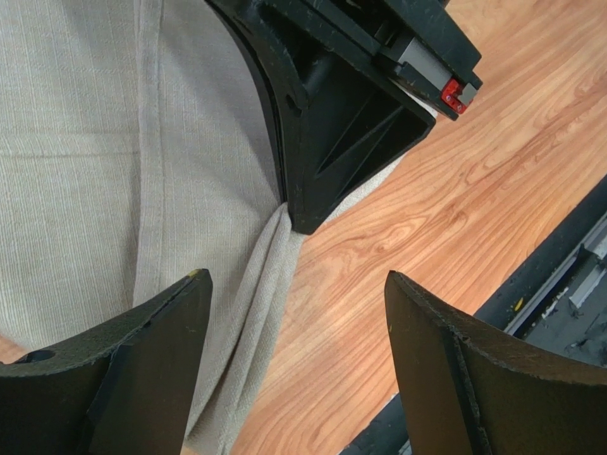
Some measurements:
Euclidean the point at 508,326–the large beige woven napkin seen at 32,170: 31.0 centimetres
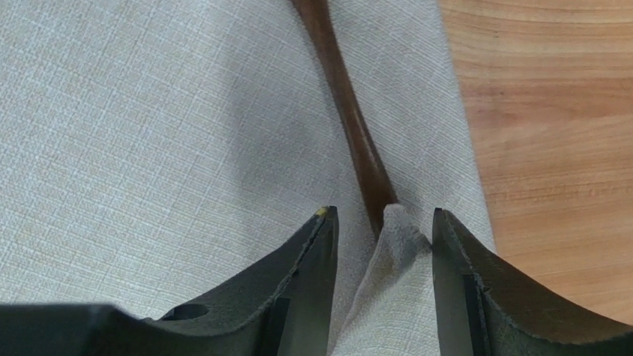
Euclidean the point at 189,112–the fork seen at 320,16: 4.9 centimetres
